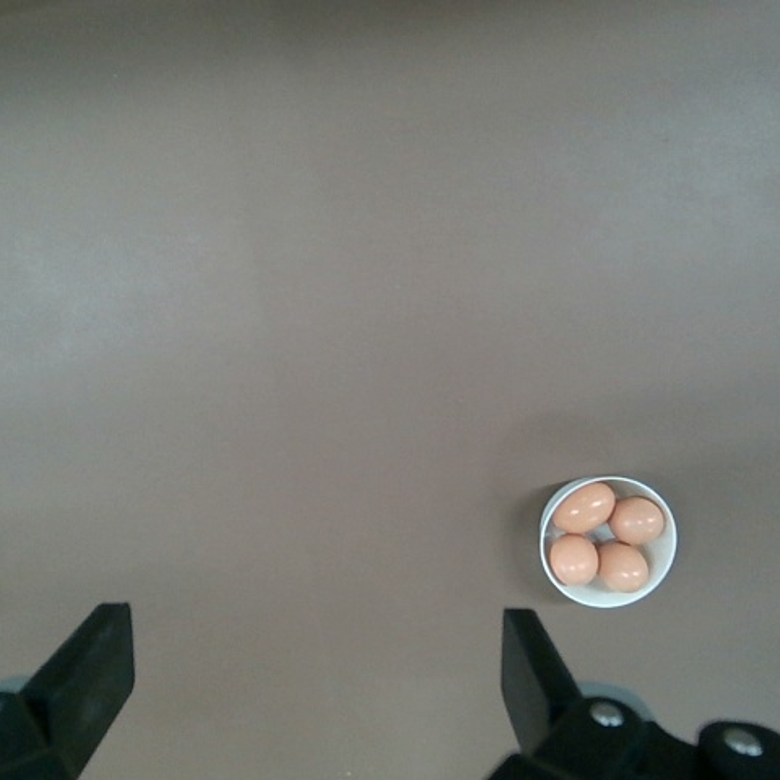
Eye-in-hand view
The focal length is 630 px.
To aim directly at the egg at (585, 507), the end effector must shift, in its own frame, down.
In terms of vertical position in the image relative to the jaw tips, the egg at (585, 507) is further up.
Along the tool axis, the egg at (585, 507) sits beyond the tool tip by 374 mm.
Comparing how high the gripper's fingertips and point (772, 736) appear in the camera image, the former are higher.
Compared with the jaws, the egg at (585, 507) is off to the right.
